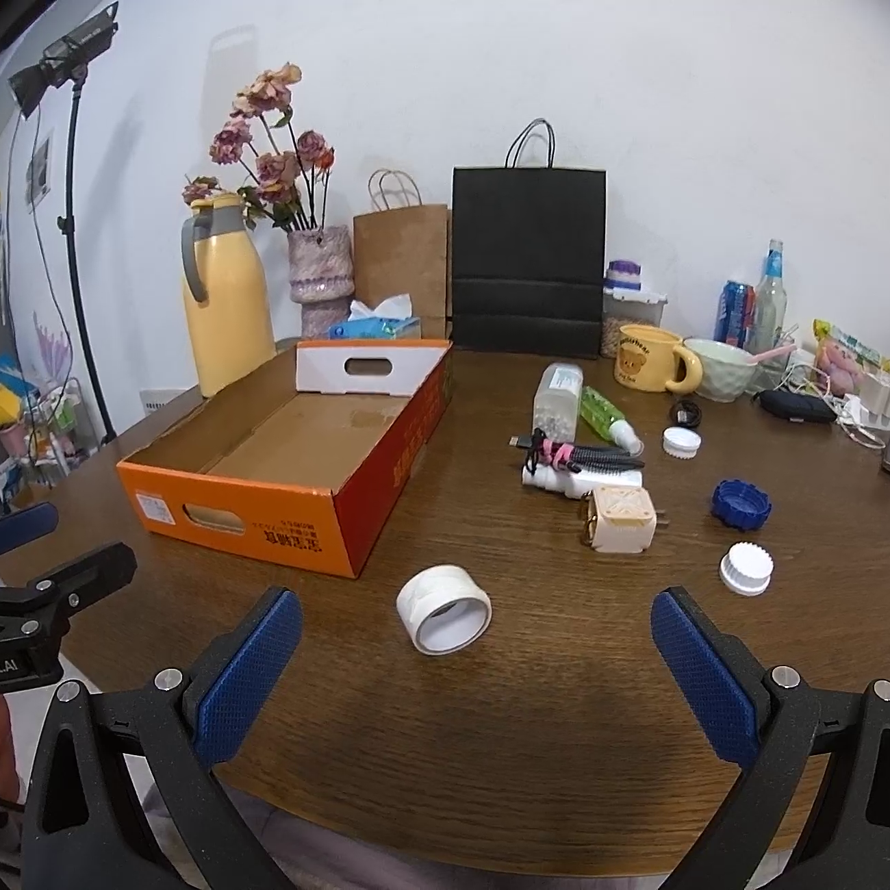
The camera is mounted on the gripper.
open gripper how much for the white tape roll at x=440, y=628 (meters)?
Answer:
Best guess: 0.043 m.
Of the box at x=287, y=467 and the yellow mug at x=649, y=363, which has the smaller depth?
Answer:
The closer one is the box.
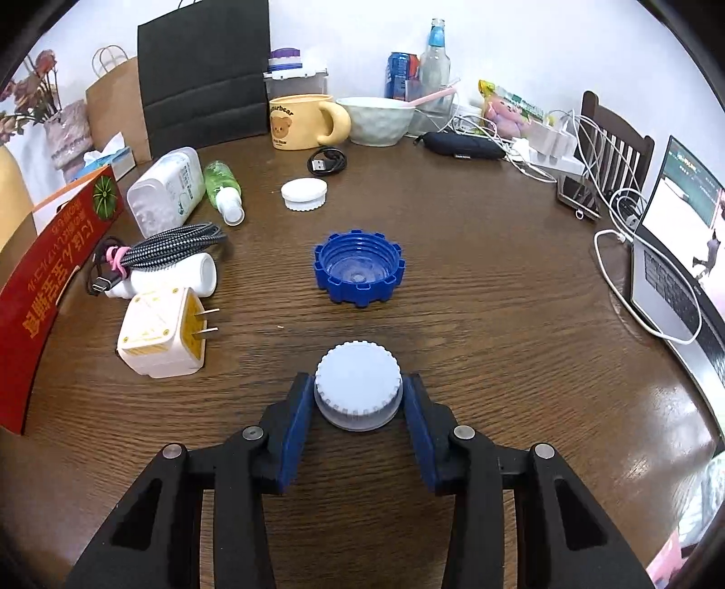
open gripper how much for the white ribbed cap at x=358, y=391 (meters)?
Answer:
Best guess: 0.036 m.
Of the yellow mug at x=303, y=121 and the white ribbed cap at x=358, y=391, which has the smaller depth?
Answer:
The closer one is the white ribbed cap.
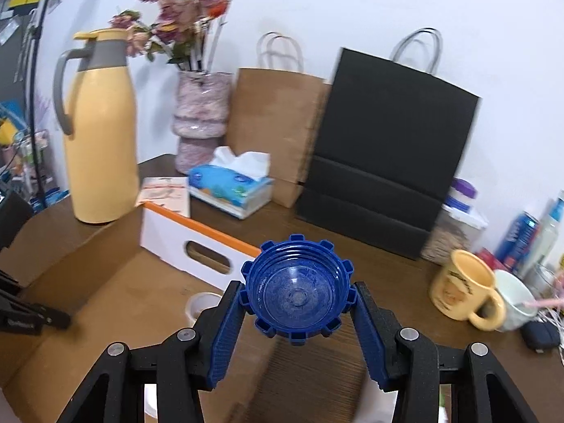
open gripper how much for the blue ribbed lid at x=298, y=290 (meters)?
Answer:
Best guess: 0.046 m.
